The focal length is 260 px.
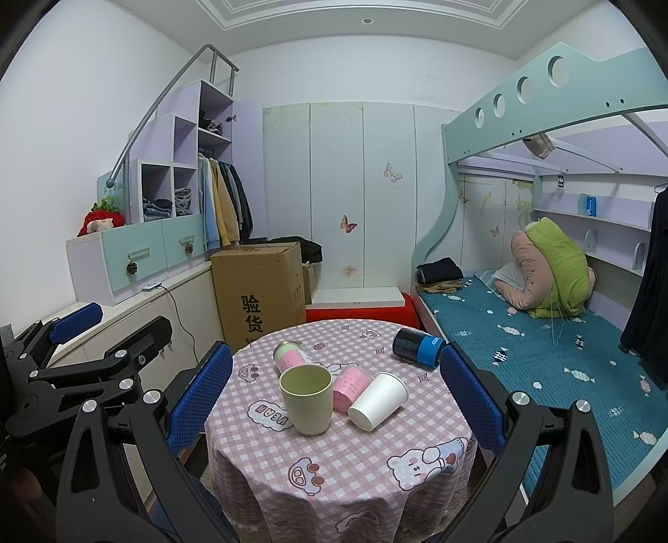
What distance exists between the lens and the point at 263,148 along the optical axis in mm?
1792

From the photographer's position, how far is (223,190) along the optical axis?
57.31 inches

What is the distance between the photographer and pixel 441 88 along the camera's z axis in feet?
5.183

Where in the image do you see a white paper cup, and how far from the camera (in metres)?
[378,401], 0.364 metres

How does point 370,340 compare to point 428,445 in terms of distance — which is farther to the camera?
point 370,340

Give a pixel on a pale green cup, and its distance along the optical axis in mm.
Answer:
(305, 404), 327 mm

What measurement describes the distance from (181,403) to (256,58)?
2475 mm

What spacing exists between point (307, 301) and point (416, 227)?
3.234 ft

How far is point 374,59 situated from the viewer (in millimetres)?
1553

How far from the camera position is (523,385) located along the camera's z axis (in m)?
0.699

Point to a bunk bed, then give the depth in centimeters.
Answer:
(542, 334), 98.7 centimeters

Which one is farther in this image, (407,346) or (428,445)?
(407,346)

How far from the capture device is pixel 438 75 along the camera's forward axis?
5.076ft

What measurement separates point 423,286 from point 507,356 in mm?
893

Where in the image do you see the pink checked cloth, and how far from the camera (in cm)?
[342, 464], 29.8 cm

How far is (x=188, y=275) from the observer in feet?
3.698

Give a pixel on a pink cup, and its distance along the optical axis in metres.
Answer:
(349, 386), 0.409 metres

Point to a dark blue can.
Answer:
(418,347)

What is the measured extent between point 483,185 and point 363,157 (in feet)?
3.255

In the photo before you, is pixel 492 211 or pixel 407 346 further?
pixel 492 211

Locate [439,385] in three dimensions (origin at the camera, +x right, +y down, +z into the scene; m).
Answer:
(0.213, 0.229, 0.452)

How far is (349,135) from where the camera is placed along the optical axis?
1.738m

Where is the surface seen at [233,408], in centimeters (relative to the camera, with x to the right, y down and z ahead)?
(-19.0, 25.9, 41.3)
